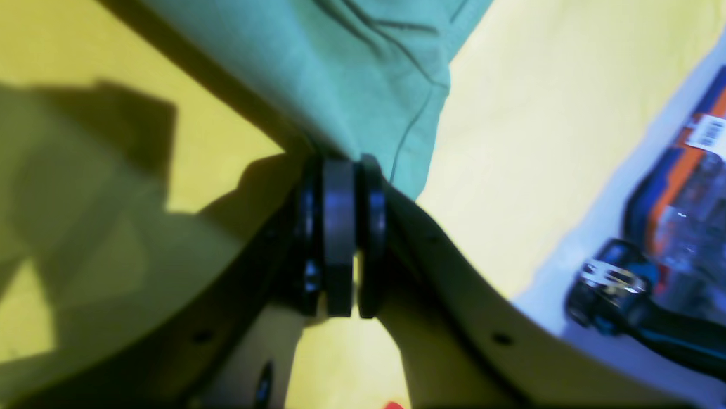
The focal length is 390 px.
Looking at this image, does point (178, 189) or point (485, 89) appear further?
point (485, 89)

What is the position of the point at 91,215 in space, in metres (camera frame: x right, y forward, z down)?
(-0.073, 0.100, 0.003)

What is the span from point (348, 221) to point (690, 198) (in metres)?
0.404

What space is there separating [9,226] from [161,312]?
0.048 meters

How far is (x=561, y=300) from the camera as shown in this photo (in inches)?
14.68

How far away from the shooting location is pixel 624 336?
0.351 m

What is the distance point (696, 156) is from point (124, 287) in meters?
0.443

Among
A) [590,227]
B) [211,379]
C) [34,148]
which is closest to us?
[211,379]

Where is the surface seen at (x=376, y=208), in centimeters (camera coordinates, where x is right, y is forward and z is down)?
(0.3, 9.1, 0.1)

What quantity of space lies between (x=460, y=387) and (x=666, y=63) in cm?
33.2

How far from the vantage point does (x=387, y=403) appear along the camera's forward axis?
223mm

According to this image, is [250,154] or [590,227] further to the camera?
[590,227]

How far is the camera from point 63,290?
0.337 ft

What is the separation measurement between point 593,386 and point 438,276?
0.028 meters

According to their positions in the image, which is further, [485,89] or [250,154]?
[485,89]

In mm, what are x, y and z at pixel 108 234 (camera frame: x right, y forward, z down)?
(-71, 104, 8)

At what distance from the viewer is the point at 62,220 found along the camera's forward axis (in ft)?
0.316

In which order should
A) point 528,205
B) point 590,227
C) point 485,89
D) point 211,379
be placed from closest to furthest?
point 211,379, point 485,89, point 528,205, point 590,227

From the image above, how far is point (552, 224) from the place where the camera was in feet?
0.894

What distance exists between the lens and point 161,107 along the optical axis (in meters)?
0.101

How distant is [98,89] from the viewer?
3.57 inches

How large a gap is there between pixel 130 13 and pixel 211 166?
1.74 inches

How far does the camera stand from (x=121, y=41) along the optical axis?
3.52 inches
